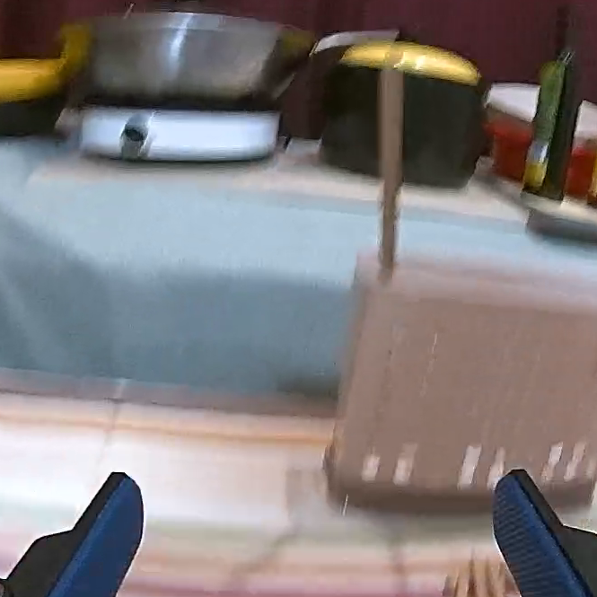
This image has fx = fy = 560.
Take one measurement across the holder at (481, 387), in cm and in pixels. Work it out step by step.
Actual size ~ 15.0 cm
Opposite edges: (471, 506), (507, 263)
Size in pixels = sqrt((507 - 471)**2 + (506 - 263)**2) = 246 px
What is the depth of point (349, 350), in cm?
29.8
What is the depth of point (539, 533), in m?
0.090
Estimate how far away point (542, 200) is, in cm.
65.1
